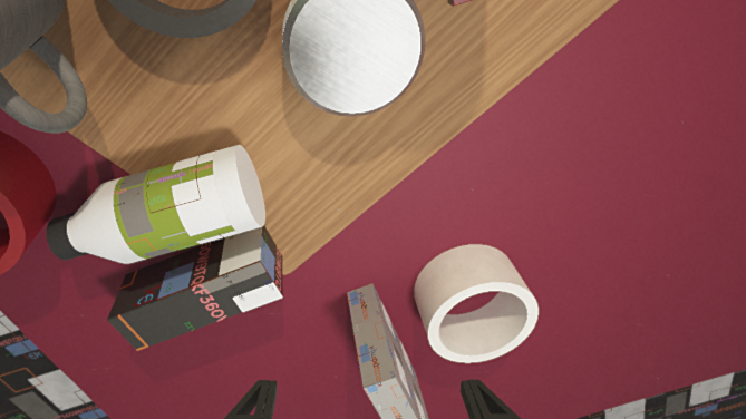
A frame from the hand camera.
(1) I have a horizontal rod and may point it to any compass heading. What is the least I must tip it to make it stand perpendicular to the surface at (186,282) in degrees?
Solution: Approximately 0°
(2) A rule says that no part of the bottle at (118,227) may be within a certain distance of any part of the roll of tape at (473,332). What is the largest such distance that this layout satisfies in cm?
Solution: Approximately 15.5 cm
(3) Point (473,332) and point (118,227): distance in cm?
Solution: Approximately 31.3 cm
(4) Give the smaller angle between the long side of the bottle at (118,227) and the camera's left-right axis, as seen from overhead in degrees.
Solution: Approximately 12°
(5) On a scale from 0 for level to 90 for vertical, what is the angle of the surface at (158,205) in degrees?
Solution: Approximately 35°
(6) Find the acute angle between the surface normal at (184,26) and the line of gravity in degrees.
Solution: Approximately 0°
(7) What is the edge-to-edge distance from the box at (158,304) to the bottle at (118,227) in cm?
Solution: Approximately 2.0 cm
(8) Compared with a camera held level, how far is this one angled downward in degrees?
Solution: Approximately 55°
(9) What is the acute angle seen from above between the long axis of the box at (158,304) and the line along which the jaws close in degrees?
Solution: Approximately 21°
